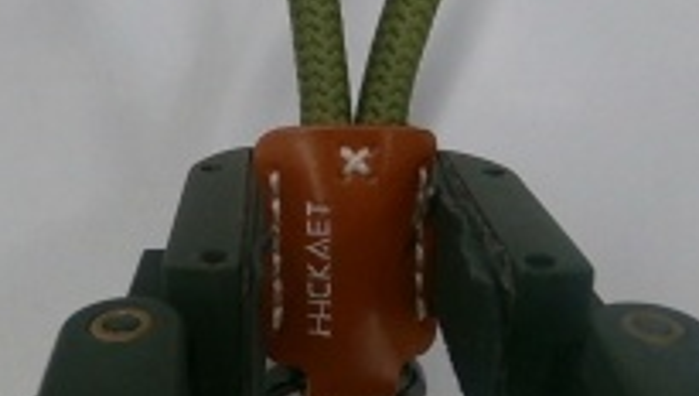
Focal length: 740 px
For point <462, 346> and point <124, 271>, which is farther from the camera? point <124, 271>
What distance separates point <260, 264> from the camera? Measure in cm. roughly 9.0 centimeters
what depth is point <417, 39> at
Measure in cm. roughly 10.2 centimeters
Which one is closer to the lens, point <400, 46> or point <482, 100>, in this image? point <400, 46>
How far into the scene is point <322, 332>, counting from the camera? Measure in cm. roughly 9.6 centimeters
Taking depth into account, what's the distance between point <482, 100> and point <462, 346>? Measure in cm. roughly 7.2 centimeters
